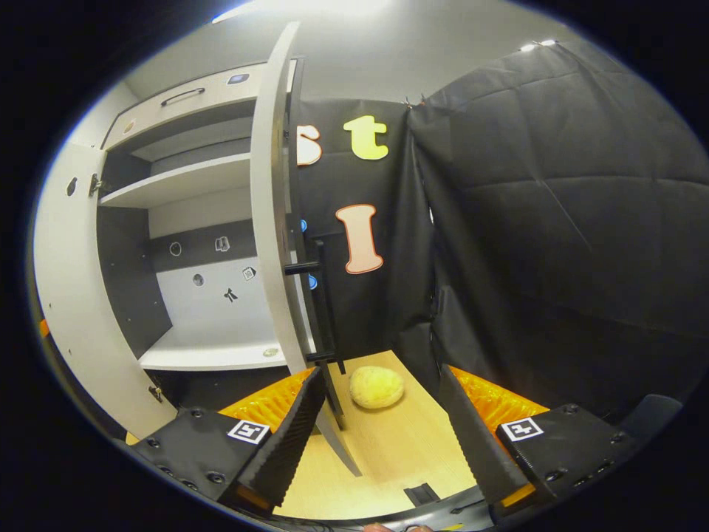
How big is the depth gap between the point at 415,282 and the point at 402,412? ~41.3 cm
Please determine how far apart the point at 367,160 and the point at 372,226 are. ~32.4 cm
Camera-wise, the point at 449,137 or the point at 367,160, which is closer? The point at 449,137
